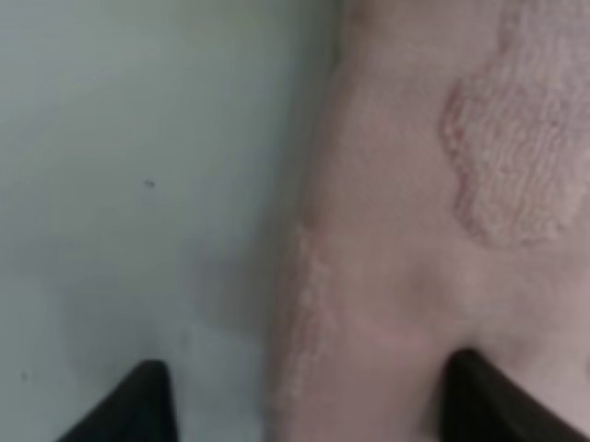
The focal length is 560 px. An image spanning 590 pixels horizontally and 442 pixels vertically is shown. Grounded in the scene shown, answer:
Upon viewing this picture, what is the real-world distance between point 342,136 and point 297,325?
1.44 inches

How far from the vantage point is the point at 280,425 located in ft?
0.373

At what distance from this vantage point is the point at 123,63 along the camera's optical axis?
0.337ft

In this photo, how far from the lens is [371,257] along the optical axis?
0.102 m

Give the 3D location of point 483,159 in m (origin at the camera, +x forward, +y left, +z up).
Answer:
(0.096, -0.032, 0.011)

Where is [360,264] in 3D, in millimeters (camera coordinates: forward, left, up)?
(102, -11, -8)

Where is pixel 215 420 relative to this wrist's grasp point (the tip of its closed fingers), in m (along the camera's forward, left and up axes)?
(0.009, 0.021, -0.015)

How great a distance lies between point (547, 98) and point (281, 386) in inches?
2.78

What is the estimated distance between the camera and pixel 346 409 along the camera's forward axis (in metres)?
0.112

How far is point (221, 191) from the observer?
0.361 feet

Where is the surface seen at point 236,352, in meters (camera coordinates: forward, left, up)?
(0.124, 0.014, -0.028)

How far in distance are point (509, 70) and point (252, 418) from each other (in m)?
0.091

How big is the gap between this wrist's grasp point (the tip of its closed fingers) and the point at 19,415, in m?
0.068

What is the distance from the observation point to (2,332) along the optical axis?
0.402 ft

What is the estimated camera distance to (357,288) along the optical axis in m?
0.103

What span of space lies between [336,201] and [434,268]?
22 millimetres

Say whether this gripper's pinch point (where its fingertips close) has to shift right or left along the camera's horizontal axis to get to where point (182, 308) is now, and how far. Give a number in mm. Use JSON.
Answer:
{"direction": "left", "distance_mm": 27}

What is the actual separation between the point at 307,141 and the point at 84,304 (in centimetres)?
5.9

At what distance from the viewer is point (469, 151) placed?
0.095 m

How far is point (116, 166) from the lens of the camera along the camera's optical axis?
109mm

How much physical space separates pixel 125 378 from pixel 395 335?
0.165 feet
